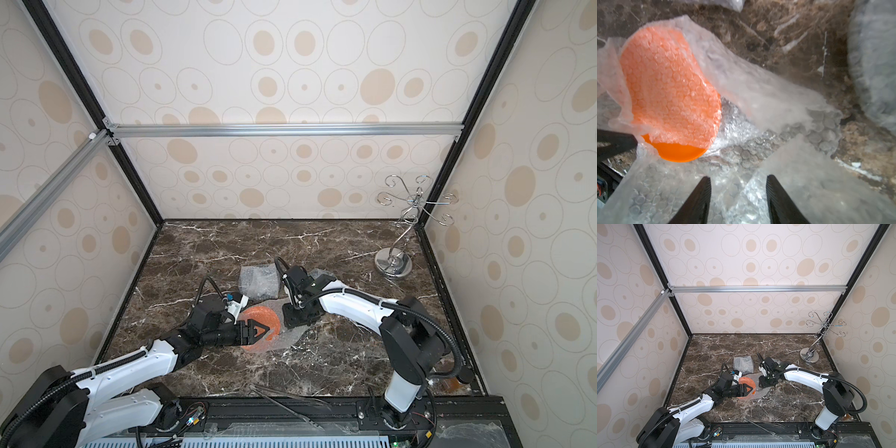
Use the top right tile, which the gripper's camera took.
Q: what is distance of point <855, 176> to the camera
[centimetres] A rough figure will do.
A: Point <855, 176> sits about 13 centimetres away.
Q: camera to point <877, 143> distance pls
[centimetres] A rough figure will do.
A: Around 12 centimetres.
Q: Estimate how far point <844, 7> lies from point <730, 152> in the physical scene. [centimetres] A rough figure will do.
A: They're about 17 centimetres apart.
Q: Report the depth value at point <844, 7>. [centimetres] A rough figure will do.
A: I'd estimate 11 centimetres.
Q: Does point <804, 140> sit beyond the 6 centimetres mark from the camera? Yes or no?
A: yes
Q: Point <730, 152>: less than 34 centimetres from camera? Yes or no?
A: yes
